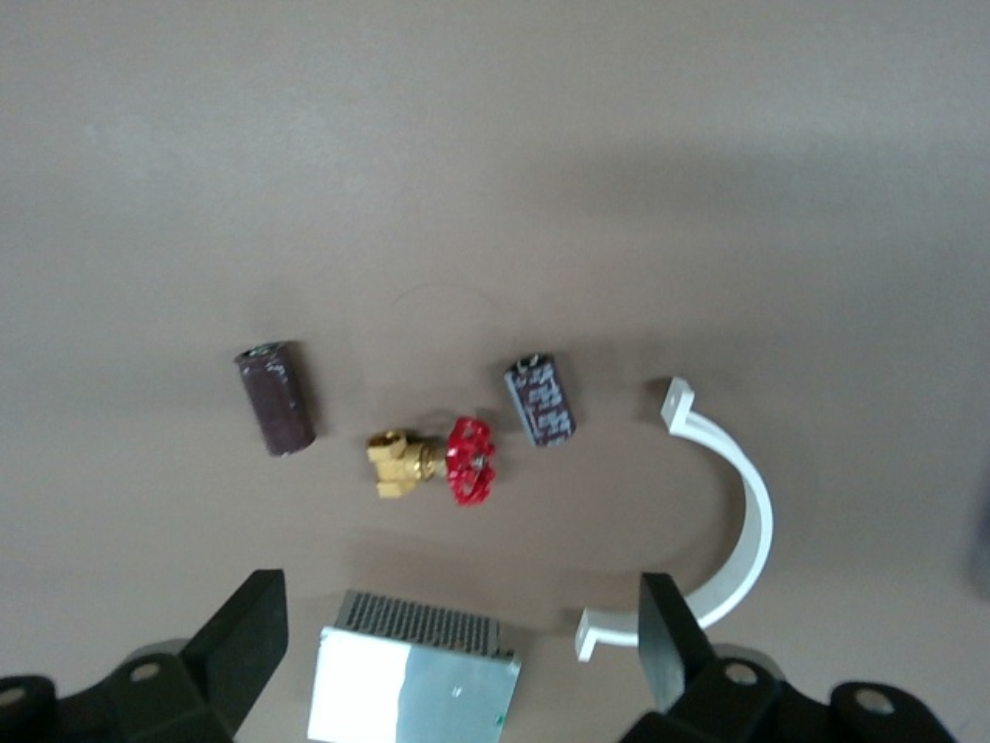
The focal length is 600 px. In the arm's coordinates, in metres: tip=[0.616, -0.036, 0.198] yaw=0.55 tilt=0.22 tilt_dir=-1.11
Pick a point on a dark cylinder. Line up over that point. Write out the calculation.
Dark cylinder: at (269, 380)
Spot straight below the gripper: (488, 379)
Gap right in the picture: about -0.122 m
Gap up in the picture: about 0.009 m
Picture right, in the arm's axes = (cos(yaw), sin(yaw)) = (cos(0.55), sin(0.55)) = (0.853, 0.523)
Picture up, in the arm's axes = (-sin(yaw), cos(yaw)) = (-0.523, 0.853)
Move = gap right * picture right + gap up * picture up = -0.122 * (0.853, 0.523) + 0.009 * (-0.523, 0.853) = (-0.109, -0.056) m
Goal = tip + move = (0.616, -0.036) + (-0.109, -0.056) = (0.507, -0.092) m
Length of the move = sqrt((-0.109)^2 + (-0.056)^2) = 0.123 m
Lined up to begin with (within 0.02 m)? 0.123 >= 0.02, so no
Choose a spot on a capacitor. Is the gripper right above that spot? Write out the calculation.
Capacitor: at (531, 378)
Spot straight below the gripper: (488, 379)
Gap right in the picture: about 0.025 m
Gap up in the picture: about 0.010 m
Picture right, in the arm's axes = (cos(yaw), sin(yaw)) = (cos(0.55), sin(0.55)) = (0.853, 0.523)
Picture up, in the arm's axes = (-sin(yaw), cos(yaw)) = (-0.523, 0.853)
Move = gap right * picture right + gap up * picture up = 0.025 * (0.853, 0.523) + 0.010 * (-0.523, 0.853) = (0.016, 0.022) m
Goal = tip + move = (0.616, -0.036) + (0.016, 0.022) = (0.632, -0.014) m
Length of the move = sqrt(0.016^2 + 0.022^2) = 0.027 m
Lined up (within 0.02 m)? 0.027 >= 0.02, so no
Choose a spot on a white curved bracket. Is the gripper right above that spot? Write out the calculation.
White curved bracket: at (613, 627)
Spot straight below the gripper: (488, 379)
Gap right in the picture: about 0.079 m
Gap up in the picture: about -0.171 m
Picture right, in the arm's axes = (cos(yaw), sin(yaw)) = (cos(0.55), sin(0.55)) = (0.853, 0.523)
Picture up, in the arm's axes = (-sin(yaw), cos(yaw)) = (-0.523, 0.853)
Move = gap right * picture right + gap up * picture up = 0.079 * (0.853, 0.523) + (-0.171) * (-0.523, 0.853) = (0.157, -0.105) m
Goal = tip + move = (0.616, -0.036) + (0.157, -0.105) = (0.773, -0.141) m
Length of the move = sqrt(0.157^2 + (-0.105)^2) = 0.189 m
Lined up (within 0.02 m)? 0.189 >= 0.02, so no
